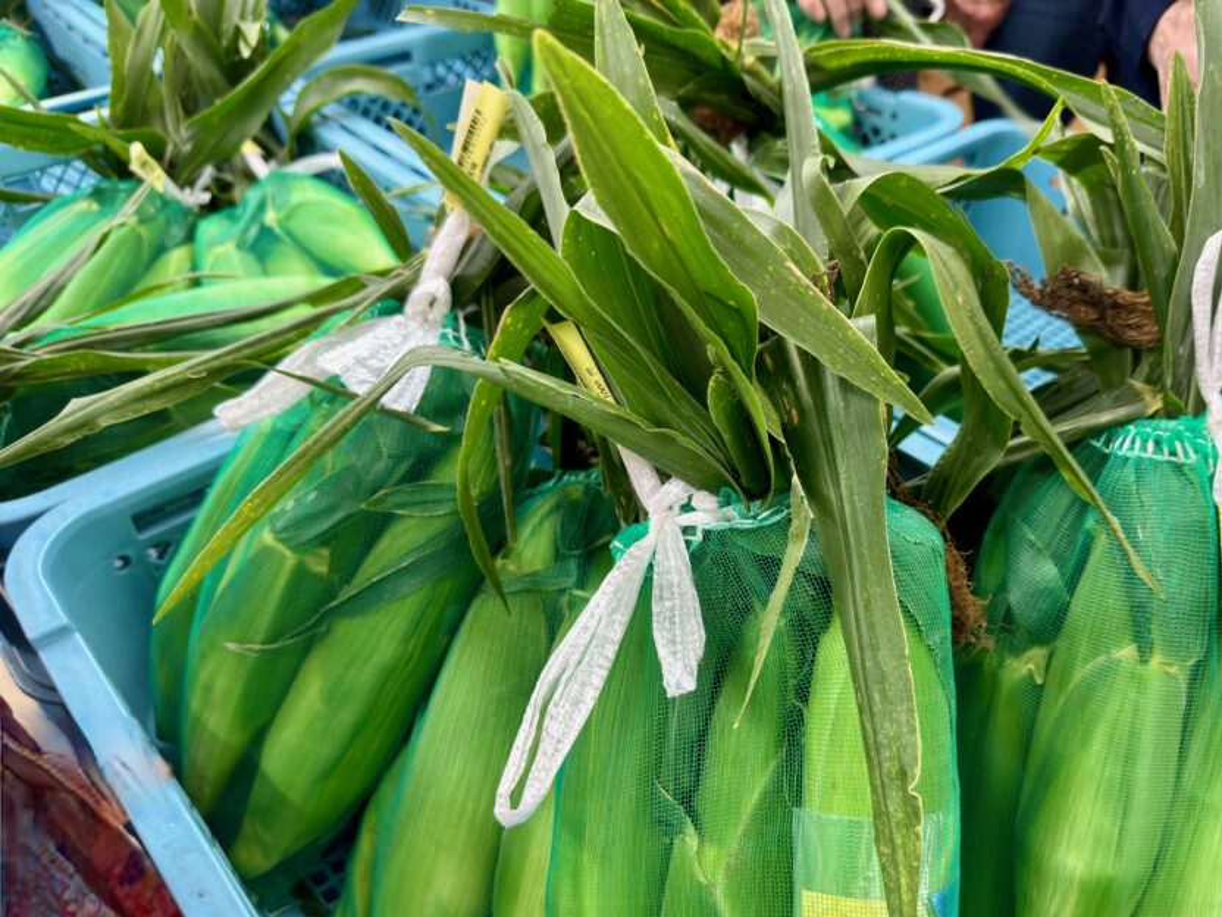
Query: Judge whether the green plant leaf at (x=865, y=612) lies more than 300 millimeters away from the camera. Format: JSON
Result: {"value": true}
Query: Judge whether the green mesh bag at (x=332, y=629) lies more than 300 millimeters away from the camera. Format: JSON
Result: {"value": true}
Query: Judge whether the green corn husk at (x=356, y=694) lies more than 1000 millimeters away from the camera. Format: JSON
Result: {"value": false}
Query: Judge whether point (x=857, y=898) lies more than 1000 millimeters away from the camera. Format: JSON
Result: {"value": false}
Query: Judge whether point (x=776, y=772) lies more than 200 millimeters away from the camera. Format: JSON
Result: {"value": true}
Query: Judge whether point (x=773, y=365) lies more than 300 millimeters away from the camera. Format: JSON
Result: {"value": true}
